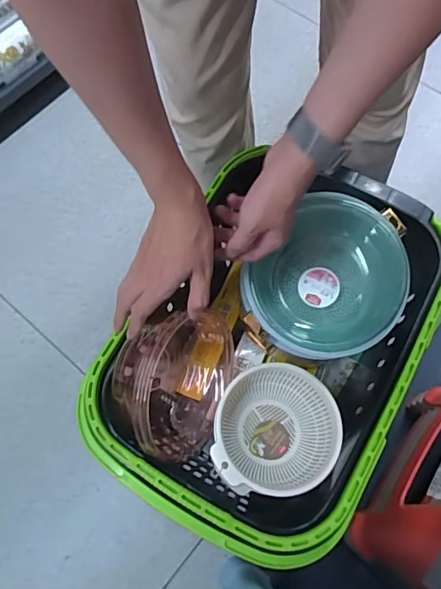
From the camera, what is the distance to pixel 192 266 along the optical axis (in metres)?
0.496

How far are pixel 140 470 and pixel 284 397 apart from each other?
0.782 feet

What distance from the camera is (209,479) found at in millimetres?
652

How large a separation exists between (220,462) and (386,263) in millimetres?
348

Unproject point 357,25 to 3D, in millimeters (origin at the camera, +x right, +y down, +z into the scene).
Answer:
(109, -215, 365)

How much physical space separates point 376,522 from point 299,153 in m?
0.532

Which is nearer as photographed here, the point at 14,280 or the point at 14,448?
the point at 14,448

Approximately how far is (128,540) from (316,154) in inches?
32.92

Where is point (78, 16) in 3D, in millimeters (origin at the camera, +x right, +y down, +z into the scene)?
(-98, -191, 318)

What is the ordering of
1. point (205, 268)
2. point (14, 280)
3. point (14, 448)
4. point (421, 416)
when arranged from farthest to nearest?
1. point (14, 280)
2. point (14, 448)
3. point (421, 416)
4. point (205, 268)

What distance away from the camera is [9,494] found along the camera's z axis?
3.154 feet

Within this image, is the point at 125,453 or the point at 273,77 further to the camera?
the point at 273,77

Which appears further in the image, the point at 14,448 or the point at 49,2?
the point at 14,448

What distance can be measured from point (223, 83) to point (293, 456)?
20.90 inches

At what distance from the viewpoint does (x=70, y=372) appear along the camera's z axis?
1.042 m

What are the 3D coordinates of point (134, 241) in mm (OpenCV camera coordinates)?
(-218, -134, 1160)

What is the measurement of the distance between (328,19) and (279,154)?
0.291 m

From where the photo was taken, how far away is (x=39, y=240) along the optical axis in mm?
1168

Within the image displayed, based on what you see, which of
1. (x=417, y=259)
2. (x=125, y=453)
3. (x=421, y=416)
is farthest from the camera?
(x=421, y=416)

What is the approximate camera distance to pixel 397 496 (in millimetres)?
626

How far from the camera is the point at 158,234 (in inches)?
19.37

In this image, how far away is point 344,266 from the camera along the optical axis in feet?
2.270

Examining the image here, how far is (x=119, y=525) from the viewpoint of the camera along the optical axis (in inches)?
36.46
